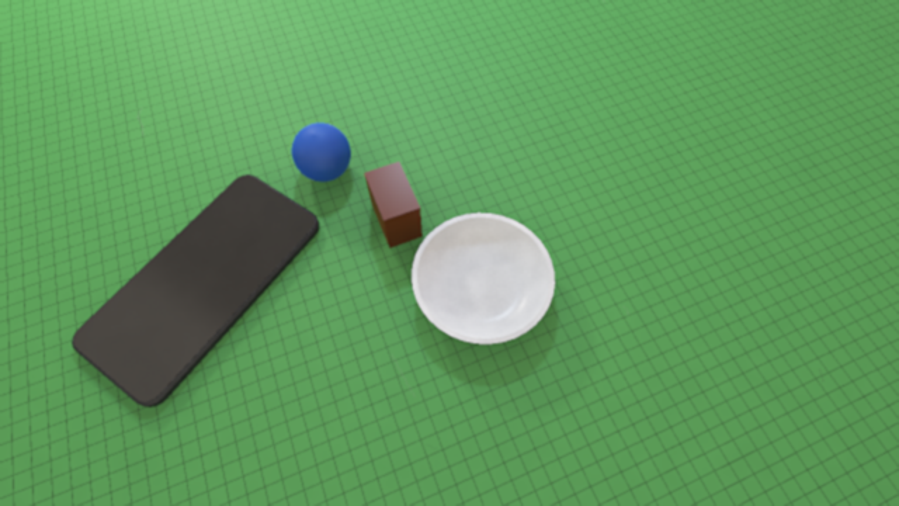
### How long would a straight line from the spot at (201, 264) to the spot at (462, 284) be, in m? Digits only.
0.168

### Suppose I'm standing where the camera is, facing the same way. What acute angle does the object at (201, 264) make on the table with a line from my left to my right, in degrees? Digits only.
56

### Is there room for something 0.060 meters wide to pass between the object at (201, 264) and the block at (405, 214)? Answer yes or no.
no

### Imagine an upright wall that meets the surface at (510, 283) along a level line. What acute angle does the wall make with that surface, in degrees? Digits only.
88

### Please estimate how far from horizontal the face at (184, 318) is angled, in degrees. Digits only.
0

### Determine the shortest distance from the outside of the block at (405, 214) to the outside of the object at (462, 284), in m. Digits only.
0.010

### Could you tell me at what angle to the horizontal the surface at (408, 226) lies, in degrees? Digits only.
90

